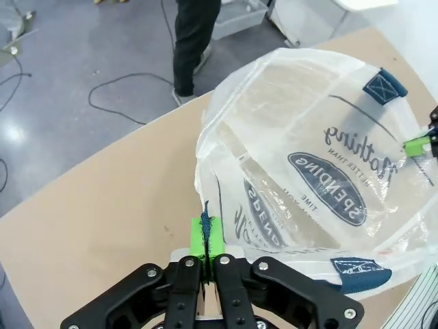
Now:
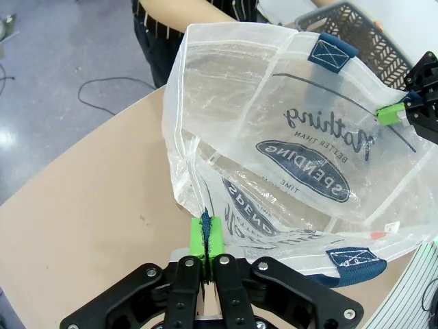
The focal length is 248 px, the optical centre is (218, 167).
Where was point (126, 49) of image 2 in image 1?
[144, 56]
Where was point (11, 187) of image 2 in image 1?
[19, 183]
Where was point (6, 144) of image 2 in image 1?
[18, 141]
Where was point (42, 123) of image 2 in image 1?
[55, 122]
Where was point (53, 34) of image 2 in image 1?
[72, 35]
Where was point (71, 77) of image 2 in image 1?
[88, 79]
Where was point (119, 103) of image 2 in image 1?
[135, 109]
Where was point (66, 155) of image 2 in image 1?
[90, 161]
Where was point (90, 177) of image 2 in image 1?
[115, 185]
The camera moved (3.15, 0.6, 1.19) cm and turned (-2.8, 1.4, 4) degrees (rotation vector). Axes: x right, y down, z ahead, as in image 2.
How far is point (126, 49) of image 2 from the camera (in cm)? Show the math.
Match in image 1: (144, 56)
Lens distortion: too large to triangulate
Depth ≈ 153.1 cm
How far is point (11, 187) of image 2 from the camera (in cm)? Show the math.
Match in image 1: (19, 183)
Lens distortion: too large to triangulate
Depth ≈ 117.1 cm
